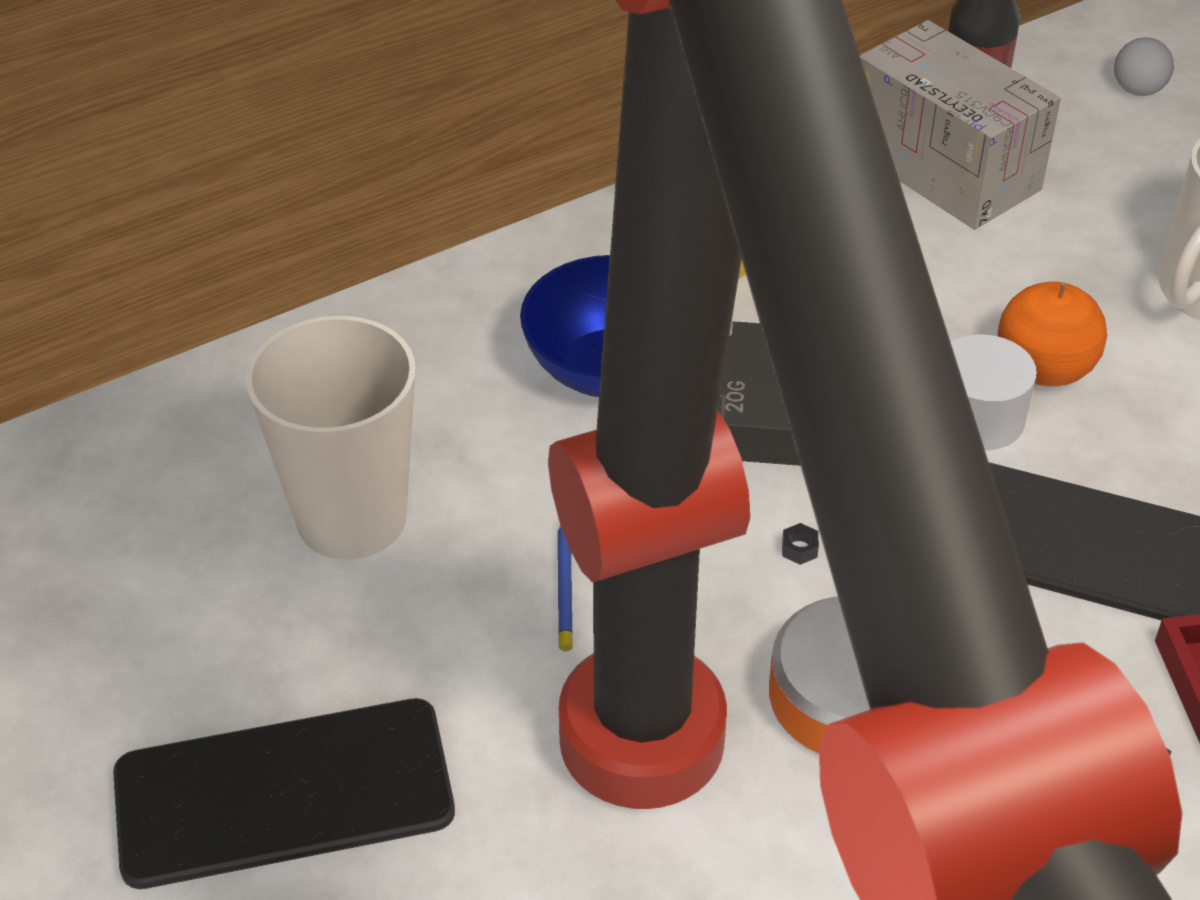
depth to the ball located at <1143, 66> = 1302 mm
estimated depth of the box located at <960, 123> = 1190 mm
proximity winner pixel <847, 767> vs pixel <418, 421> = pixel <847, 767>
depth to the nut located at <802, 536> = 1038 mm
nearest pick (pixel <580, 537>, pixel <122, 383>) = pixel <580, 537>
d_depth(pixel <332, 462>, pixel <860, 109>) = 441 mm
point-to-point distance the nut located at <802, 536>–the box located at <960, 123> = 317 mm
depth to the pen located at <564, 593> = 1006 mm
